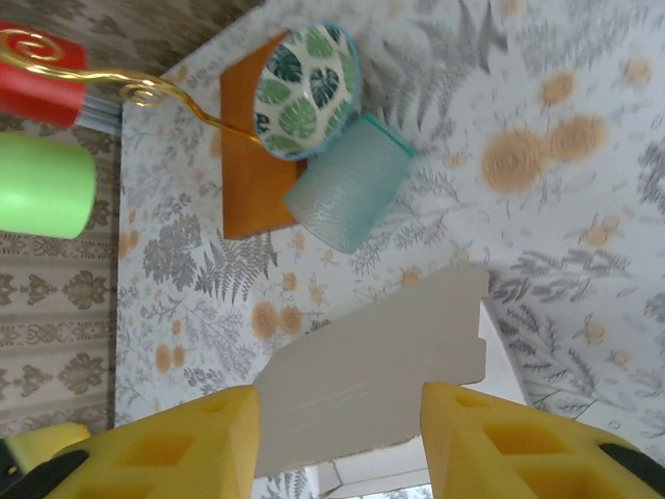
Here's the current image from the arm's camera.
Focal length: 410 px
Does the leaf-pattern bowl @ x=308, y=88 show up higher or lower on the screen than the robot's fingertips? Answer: higher
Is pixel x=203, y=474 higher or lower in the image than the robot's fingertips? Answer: lower
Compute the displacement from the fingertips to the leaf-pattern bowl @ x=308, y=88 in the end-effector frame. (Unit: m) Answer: 0.026 metres to the left, 0.046 metres up, 0.368 metres forward
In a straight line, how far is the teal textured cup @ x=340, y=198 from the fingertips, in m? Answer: approx. 0.231 metres
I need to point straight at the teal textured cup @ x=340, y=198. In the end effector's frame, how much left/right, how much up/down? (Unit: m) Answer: 0.004 metres to the right, 0.025 metres down
